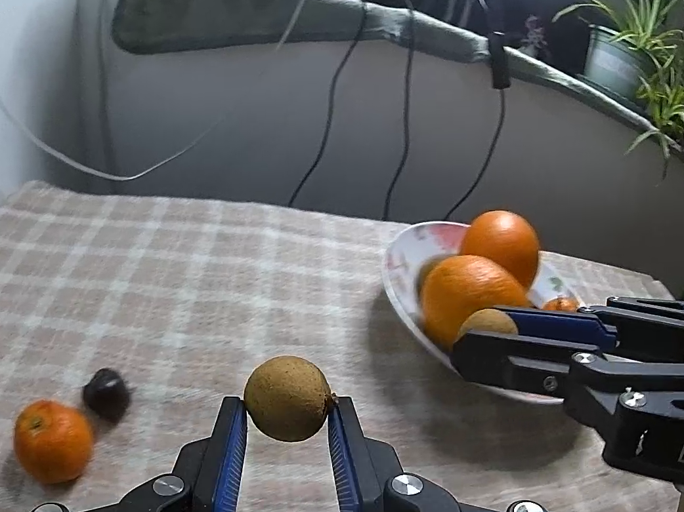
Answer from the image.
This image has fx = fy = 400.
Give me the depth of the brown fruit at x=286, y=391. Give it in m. Estimated at 0.109 m.
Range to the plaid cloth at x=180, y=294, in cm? The plaid cloth at x=180, y=294 sits about 26.0 cm away.
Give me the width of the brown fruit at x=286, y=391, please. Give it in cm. I'd put it at 2.4 cm.
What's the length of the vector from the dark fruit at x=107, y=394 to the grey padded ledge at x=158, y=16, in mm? It comes to 404 mm.
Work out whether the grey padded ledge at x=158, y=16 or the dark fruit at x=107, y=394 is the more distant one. The grey padded ledge, by depth.
